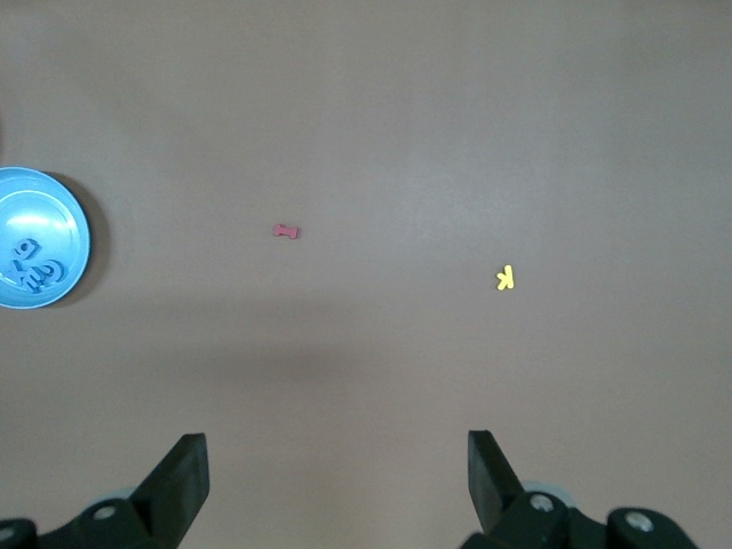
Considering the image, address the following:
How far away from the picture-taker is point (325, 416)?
0.657 metres

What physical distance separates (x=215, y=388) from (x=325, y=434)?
0.581ft

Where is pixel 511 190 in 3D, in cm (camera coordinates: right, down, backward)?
(20.2, -12.1, -62.3)

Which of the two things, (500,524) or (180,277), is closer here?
(500,524)

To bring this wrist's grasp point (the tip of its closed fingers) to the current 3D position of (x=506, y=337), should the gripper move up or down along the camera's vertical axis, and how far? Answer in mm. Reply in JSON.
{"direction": "down", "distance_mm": 30}

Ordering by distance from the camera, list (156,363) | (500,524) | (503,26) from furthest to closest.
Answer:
(156,363) → (503,26) → (500,524)

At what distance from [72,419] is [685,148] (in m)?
0.977

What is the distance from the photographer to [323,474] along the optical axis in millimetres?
665

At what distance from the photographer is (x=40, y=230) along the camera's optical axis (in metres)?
0.631

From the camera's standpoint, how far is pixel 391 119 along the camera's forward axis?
2.026ft

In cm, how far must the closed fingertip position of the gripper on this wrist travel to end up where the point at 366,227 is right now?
48.5

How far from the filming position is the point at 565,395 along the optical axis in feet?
2.123

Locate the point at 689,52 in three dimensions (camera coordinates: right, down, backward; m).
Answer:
(0.439, -0.308, -0.602)

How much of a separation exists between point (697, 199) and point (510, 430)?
42.3 cm

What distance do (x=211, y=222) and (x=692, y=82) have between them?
700 mm

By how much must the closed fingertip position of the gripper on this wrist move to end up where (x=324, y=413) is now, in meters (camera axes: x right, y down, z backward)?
(-0.055, 0.144, -0.492)

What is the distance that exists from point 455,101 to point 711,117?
1.167ft

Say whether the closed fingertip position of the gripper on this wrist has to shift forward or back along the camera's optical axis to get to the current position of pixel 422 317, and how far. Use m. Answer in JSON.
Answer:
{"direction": "forward", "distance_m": 0.477}

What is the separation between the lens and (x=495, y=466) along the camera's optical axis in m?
0.122

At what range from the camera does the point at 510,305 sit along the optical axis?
25.09 inches

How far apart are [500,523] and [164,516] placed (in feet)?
0.286

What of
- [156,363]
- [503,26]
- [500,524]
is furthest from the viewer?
[156,363]

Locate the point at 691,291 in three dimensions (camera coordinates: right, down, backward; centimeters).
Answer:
(46.4, 2.1, -63.0)

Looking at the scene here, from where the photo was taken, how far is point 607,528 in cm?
10.0

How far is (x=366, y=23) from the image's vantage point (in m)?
0.606

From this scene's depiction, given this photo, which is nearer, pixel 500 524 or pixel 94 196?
pixel 500 524

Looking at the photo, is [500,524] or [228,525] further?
[228,525]
